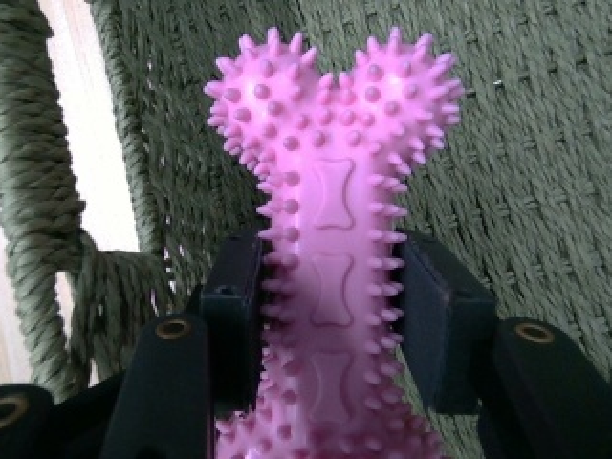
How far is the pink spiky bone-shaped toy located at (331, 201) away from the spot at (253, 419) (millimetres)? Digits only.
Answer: 42
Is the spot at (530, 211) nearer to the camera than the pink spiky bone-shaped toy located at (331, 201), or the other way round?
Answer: pink spiky bone-shaped toy located at (331, 201)
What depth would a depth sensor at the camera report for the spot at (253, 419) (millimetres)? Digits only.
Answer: 75
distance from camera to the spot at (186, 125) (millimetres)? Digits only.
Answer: 170
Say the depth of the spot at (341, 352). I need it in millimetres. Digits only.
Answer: 72
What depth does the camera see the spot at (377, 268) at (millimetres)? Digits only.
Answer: 72
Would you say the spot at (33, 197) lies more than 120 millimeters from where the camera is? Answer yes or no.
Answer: no
